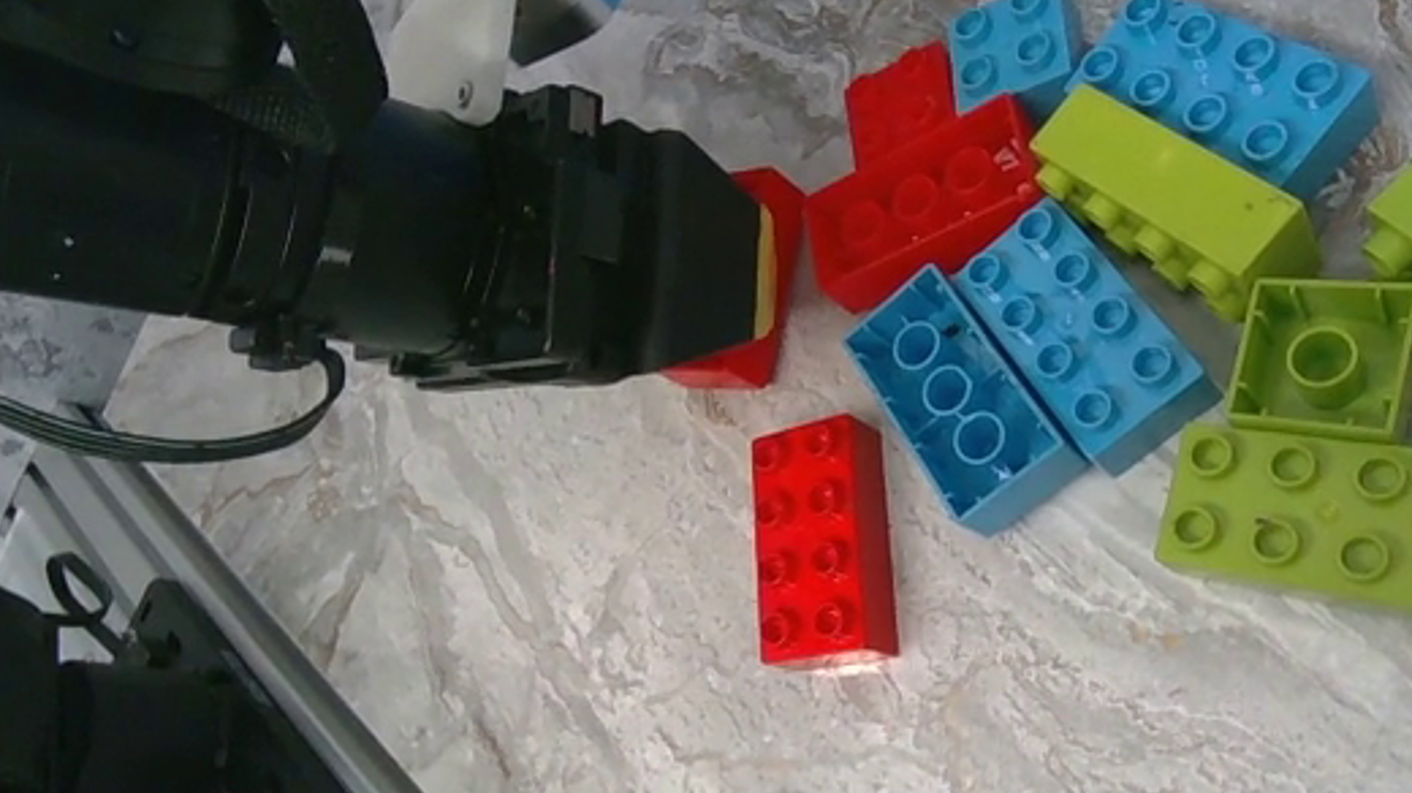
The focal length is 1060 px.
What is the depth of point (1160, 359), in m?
0.238
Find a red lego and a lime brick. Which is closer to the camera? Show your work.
Red lego: pixel (821, 536), depth ≈ 28.0 cm
Lime brick: pixel (1201, 218), depth ≈ 22.8 cm
Depths: 22.8 < 28.0
Closer: lime brick
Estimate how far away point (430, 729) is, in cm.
37.8
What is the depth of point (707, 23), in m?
0.380
